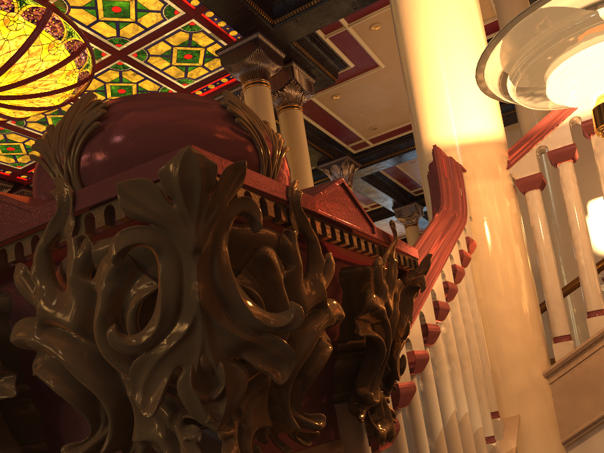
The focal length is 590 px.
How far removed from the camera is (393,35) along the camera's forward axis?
8.96 m

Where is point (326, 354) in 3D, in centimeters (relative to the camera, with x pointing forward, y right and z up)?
(53, 2, -12)

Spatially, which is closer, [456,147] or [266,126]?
[266,126]

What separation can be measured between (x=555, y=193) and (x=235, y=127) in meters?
6.12

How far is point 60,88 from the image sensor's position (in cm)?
834

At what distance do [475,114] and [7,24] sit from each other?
6.47 m

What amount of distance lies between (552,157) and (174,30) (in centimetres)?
682

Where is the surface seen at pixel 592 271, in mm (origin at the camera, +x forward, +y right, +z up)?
(2069, 1043, -155)

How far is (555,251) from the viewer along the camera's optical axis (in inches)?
237

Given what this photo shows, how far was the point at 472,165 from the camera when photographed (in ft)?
7.33

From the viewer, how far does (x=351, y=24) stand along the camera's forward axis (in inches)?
337

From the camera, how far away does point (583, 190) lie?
11.3m

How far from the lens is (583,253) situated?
2.09 m

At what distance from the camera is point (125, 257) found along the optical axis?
1.48 ft

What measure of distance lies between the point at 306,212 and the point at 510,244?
178 cm

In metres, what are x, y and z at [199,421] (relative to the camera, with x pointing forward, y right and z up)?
(0.44, -0.08, -0.15)

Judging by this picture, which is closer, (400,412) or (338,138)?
(400,412)

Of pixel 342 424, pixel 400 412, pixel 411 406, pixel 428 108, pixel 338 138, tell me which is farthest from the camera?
pixel 338 138

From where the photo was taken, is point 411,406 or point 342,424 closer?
point 342,424

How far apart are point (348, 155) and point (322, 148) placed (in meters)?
0.58

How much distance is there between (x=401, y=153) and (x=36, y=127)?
6.59 m

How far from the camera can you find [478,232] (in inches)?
85.3

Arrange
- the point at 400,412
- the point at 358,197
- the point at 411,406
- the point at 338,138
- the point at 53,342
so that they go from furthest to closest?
the point at 358,197 → the point at 338,138 → the point at 411,406 → the point at 400,412 → the point at 53,342
